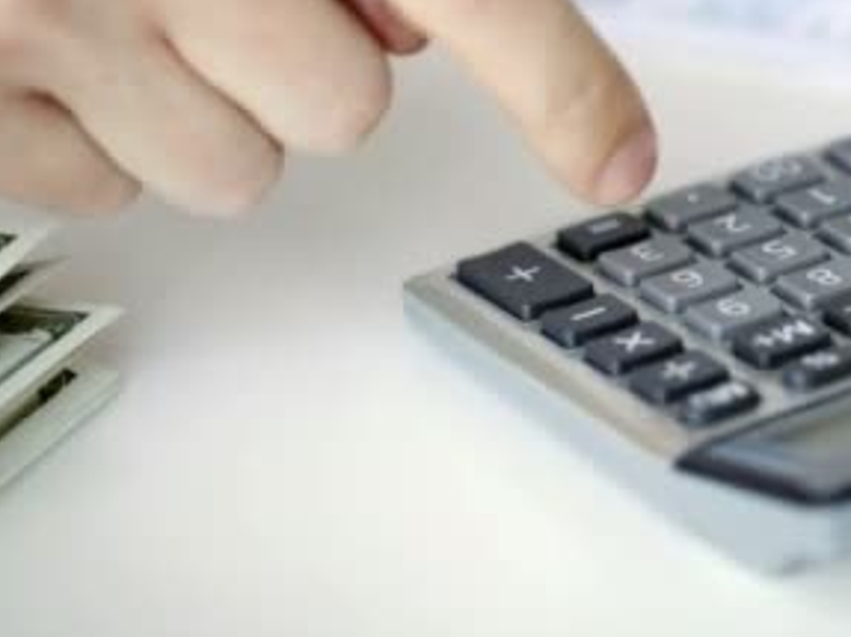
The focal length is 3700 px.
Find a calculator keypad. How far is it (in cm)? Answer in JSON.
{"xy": [787, 277], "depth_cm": 64.0}
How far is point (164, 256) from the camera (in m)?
0.704
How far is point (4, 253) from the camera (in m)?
0.649
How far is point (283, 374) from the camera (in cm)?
65.7
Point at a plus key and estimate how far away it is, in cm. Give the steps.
Pixel: (523, 279)
Edge pixels: (458, 271), (594, 291)
Span in the image = √((594 - 458)² + (291 - 271)²) = 137 px
Actual span ≈ 2.4 cm
Depth = focal length · actual span / span in the image = 3700 · 2.4 / 137 = 64.8 cm
